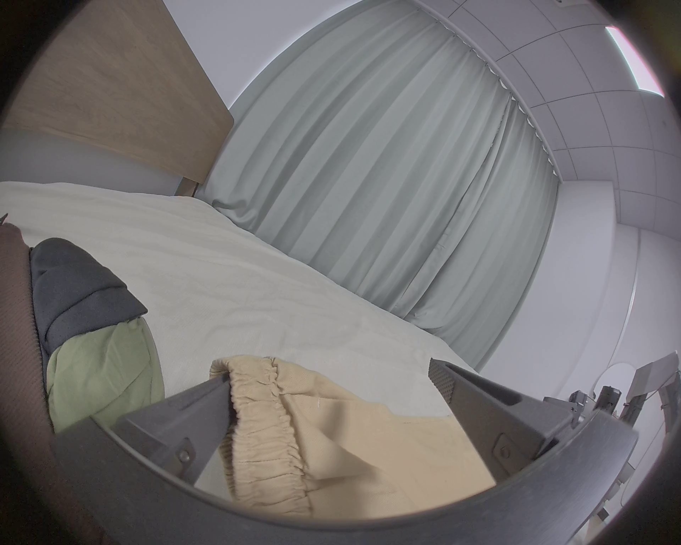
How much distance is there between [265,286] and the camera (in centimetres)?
42.9

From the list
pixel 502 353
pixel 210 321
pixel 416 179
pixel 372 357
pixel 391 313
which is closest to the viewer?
pixel 210 321

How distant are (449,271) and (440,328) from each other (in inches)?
18.61

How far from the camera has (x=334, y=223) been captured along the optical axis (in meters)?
1.017

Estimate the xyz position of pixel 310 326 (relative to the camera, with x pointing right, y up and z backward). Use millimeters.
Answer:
(-64, -114, -381)

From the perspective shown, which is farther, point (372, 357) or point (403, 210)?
point (403, 210)

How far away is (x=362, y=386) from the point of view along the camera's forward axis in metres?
0.280

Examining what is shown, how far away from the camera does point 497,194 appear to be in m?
1.110

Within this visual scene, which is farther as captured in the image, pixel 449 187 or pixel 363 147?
pixel 449 187

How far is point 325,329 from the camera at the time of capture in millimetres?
416

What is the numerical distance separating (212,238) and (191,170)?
524 millimetres

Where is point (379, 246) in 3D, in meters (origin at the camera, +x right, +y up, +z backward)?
(0.233, 0.158, -1.077)

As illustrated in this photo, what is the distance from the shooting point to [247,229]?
91.0cm

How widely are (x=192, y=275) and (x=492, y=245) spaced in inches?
70.27

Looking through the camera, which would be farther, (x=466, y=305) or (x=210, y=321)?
(x=466, y=305)

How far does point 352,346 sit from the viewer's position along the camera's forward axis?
16.17 inches

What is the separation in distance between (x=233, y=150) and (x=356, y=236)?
0.800m

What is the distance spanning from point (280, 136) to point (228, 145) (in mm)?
269

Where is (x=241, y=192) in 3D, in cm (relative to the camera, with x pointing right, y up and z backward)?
(-50.9, 41.1, -82.8)

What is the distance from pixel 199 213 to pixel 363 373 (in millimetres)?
763

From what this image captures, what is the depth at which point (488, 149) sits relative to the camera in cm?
102.2

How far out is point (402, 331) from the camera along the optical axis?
861 mm

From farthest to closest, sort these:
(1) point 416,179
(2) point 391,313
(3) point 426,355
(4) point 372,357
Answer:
(2) point 391,313 → (1) point 416,179 → (3) point 426,355 → (4) point 372,357
